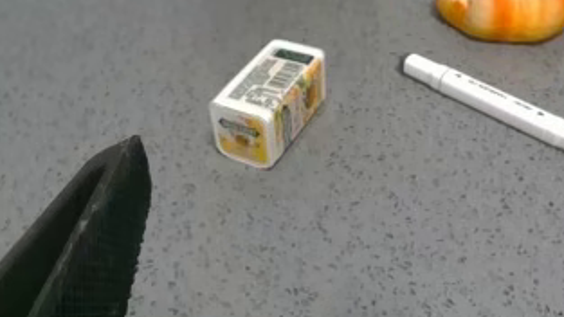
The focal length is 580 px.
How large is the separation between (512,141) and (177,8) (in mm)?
303

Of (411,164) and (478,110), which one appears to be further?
(478,110)

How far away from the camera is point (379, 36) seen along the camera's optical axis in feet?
1.479

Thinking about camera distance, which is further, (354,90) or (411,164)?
(354,90)

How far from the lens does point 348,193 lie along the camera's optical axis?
33.8 centimetres

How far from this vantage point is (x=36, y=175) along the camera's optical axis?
0.374 metres

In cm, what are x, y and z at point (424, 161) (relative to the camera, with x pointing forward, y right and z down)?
(35.2, 8.8, 0.2)

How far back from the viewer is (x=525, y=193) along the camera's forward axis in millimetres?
326

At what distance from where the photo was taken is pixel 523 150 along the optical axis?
13.81 inches

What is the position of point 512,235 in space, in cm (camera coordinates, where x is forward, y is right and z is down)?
(30.6, 12.5, 4.1)

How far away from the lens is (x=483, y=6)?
1.376ft

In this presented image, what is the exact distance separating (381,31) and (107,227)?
39.0 cm

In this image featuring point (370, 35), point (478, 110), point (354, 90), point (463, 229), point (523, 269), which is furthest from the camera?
point (370, 35)

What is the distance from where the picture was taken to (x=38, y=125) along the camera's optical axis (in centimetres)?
41.1

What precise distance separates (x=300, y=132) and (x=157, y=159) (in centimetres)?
9.2

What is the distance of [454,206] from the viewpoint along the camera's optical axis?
324mm

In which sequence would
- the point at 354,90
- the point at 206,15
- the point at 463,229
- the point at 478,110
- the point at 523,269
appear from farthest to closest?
the point at 206,15, the point at 354,90, the point at 478,110, the point at 463,229, the point at 523,269

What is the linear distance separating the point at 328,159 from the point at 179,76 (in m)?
0.144

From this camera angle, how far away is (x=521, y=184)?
1.087 feet

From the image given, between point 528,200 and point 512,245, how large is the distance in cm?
3.5

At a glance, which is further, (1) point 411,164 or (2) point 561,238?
(1) point 411,164

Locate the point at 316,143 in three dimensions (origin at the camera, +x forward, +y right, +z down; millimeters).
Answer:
(371, 23, -10)

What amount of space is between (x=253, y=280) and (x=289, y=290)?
20 millimetres
